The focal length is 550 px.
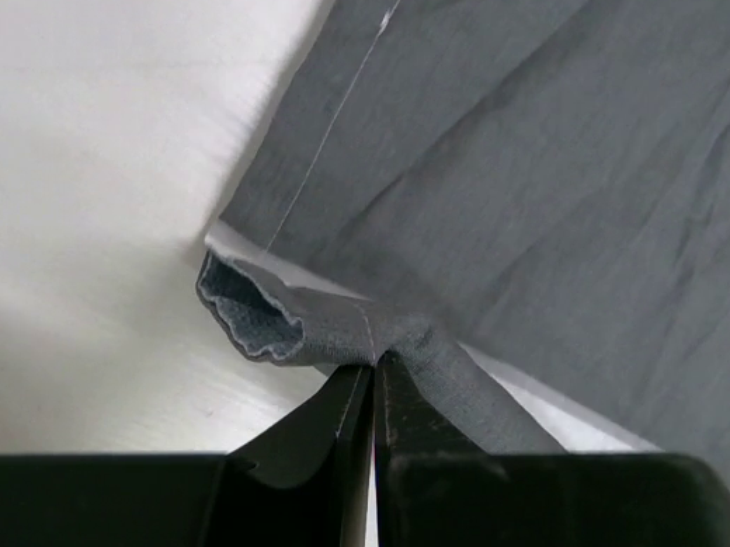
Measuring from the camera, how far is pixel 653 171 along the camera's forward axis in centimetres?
26.3

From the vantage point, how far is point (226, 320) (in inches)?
6.70

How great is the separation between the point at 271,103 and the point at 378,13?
0.051 meters

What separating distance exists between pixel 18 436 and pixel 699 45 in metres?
0.338

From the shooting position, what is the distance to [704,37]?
275mm

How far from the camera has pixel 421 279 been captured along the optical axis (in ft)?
0.662

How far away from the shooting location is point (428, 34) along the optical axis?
0.208 meters

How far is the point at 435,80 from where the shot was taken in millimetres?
210

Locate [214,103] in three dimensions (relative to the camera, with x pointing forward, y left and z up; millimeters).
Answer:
(180, 48, 54)

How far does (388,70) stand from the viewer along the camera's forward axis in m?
0.200

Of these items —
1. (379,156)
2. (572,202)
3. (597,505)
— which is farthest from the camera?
(572,202)

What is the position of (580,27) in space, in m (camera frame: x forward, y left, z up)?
(0.243, -0.096, 0.109)

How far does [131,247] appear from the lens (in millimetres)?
175

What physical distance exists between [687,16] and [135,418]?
30.6 centimetres

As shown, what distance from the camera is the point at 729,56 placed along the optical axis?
28.3 cm

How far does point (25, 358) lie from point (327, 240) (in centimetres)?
9.7

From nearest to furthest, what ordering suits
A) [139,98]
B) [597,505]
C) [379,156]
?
1. [597,505]
2. [139,98]
3. [379,156]

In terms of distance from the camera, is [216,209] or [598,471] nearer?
[598,471]

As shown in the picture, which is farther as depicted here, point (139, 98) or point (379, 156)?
point (379, 156)

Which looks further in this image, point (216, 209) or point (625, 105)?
point (625, 105)

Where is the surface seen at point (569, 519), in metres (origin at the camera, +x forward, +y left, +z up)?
(0.030, -0.012, -0.014)

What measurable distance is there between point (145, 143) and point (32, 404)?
0.282 ft

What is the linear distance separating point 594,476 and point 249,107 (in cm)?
17.4
